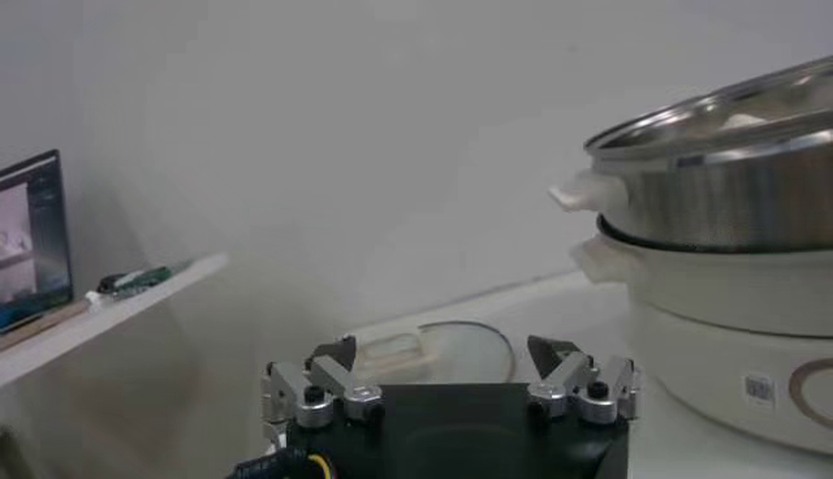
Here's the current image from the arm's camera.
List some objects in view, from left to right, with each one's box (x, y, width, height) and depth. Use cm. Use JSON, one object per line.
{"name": "laptop", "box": [0, 150, 73, 185], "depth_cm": 68.5}
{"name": "white electric steamer pot", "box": [551, 57, 282, 397], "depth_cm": 25.1}

